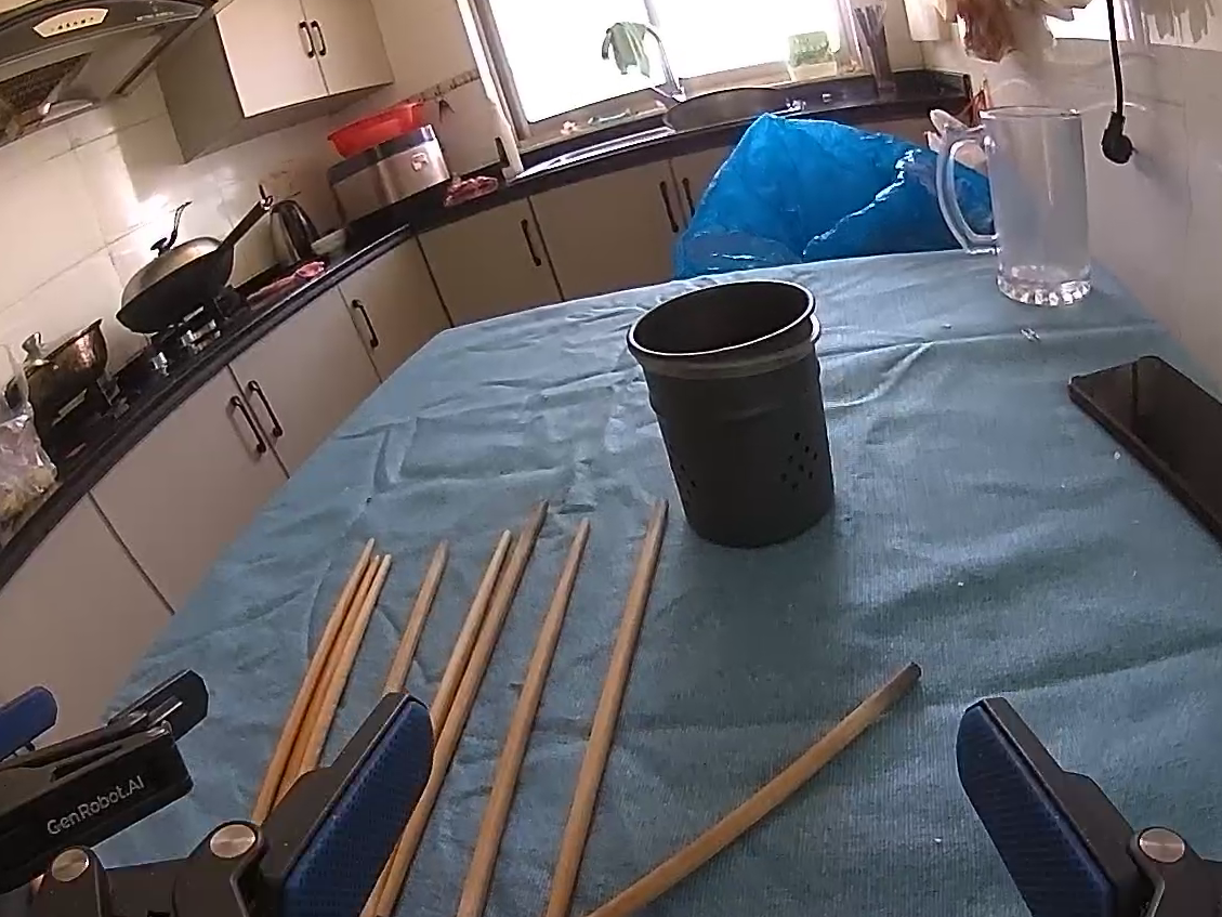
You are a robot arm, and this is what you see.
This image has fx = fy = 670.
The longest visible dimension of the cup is 13 cm.
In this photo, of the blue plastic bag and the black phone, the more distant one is the blue plastic bag.
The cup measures 7 cm across.
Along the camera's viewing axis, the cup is 26 cm out.
